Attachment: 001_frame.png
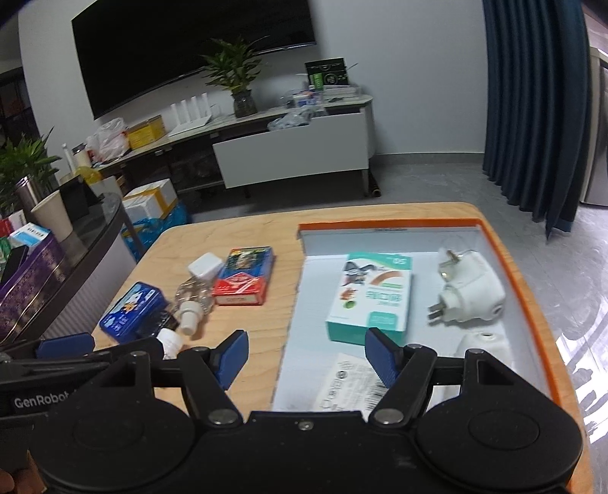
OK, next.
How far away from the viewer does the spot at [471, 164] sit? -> 142 centimetres
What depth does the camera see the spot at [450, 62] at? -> 104 centimetres
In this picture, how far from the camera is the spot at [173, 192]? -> 122 centimetres
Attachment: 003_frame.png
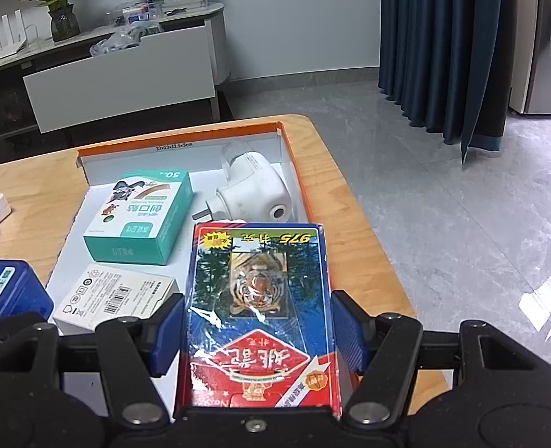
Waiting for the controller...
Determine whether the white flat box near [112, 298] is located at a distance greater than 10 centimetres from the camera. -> yes
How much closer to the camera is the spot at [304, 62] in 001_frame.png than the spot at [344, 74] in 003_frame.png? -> 51 centimetres
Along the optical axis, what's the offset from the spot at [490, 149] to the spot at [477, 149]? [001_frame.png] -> 19 centimetres
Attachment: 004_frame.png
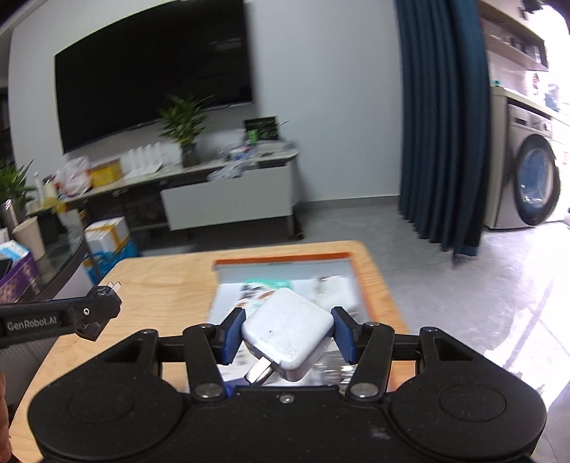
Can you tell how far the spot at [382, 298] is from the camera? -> 39 centimetres
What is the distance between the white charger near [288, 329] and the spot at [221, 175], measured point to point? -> 115 centimetres
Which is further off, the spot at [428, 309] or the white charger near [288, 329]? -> the spot at [428, 309]
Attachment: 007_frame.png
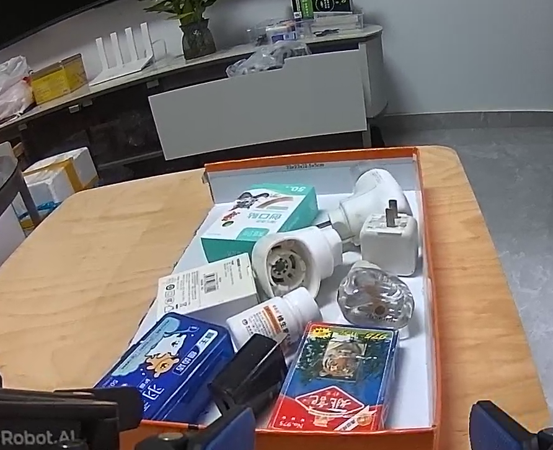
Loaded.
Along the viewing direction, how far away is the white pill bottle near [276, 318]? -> 28 centimetres
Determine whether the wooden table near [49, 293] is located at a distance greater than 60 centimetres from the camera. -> no
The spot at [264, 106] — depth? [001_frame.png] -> 132 centimetres
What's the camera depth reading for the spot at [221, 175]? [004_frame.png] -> 116 centimetres
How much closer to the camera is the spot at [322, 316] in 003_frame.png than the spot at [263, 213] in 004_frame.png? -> 111 centimetres
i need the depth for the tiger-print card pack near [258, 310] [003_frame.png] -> 13 centimetres
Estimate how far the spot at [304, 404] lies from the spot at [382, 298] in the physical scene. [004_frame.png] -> 37 centimetres
